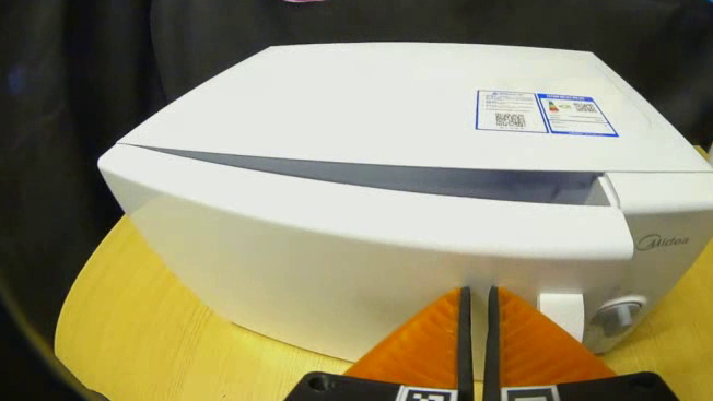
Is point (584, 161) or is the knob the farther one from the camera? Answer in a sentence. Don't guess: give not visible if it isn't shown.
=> Comparing the knob and point (584, 161), the more distant object is the knob.
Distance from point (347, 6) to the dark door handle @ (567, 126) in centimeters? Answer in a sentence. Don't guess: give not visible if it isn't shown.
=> not visible
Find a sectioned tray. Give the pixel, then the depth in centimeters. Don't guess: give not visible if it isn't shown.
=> not visible
